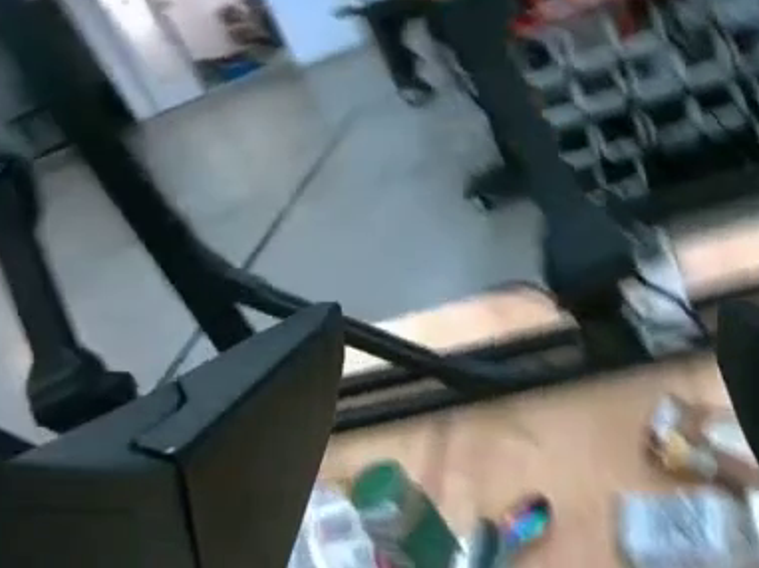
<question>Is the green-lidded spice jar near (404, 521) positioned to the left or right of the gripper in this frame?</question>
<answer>left</answer>
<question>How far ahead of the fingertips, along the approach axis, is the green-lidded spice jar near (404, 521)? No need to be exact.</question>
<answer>10 in</answer>
